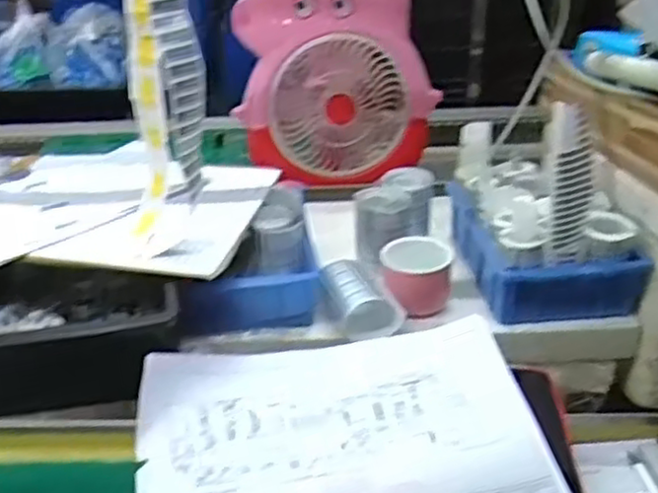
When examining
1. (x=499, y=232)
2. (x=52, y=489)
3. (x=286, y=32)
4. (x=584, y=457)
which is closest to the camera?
(x=52, y=489)

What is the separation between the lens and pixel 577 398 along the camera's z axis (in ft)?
2.171

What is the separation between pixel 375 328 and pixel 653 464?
0.231 meters

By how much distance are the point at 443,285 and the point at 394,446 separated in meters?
0.179

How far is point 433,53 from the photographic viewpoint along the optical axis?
1502 mm

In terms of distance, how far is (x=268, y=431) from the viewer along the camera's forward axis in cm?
54.3

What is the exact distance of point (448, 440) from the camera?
52.7 centimetres

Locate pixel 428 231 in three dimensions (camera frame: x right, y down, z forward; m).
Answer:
(0.108, -0.017, 0.795)

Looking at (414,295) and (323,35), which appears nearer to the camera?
(414,295)

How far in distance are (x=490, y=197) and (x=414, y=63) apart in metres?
0.307

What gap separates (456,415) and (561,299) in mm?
179

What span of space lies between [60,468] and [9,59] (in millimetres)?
1080

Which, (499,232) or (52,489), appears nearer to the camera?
(52,489)

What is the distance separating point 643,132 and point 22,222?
559 mm

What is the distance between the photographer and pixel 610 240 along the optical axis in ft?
2.020

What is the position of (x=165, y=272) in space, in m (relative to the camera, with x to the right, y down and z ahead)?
(-0.137, 0.022, 0.577)

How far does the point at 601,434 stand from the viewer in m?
0.575

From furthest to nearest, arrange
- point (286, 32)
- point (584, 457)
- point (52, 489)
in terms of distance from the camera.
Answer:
point (286, 32), point (584, 457), point (52, 489)

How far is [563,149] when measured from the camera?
1.866 feet

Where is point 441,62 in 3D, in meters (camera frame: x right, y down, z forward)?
(0.230, -0.383, 1.499)

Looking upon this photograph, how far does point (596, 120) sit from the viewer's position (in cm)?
71.2

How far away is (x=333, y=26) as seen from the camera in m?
0.890
